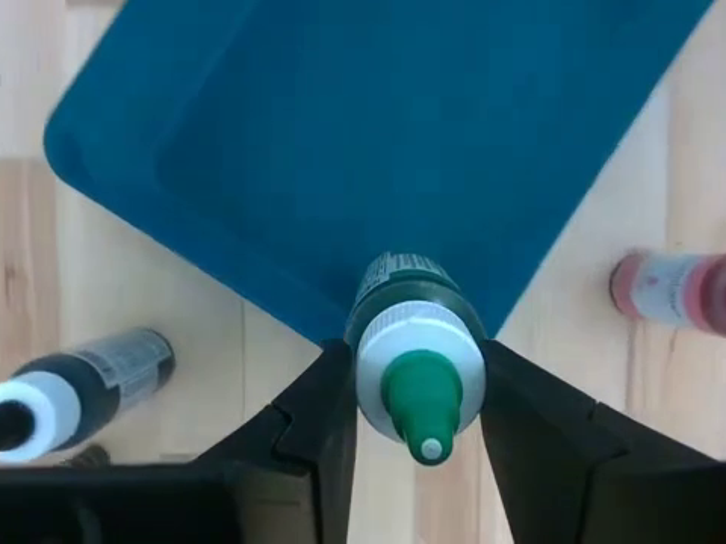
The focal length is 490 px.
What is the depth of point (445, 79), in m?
0.251
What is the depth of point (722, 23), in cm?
25.4
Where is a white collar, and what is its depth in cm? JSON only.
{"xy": [383, 360], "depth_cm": 9.6}
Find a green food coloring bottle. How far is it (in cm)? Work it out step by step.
Location: (416, 370)
Edges: (357, 358), (483, 358)
Span in pixels = 483 - 357 = 126 px
Real span ≈ 2.4 cm
Distance from the camera = focal length * real span / span in pixels = 490 * 2.4 / 126 = 9.3 cm
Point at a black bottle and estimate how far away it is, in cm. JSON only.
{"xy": [50, 396], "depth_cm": 15.9}
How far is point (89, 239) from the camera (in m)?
0.249
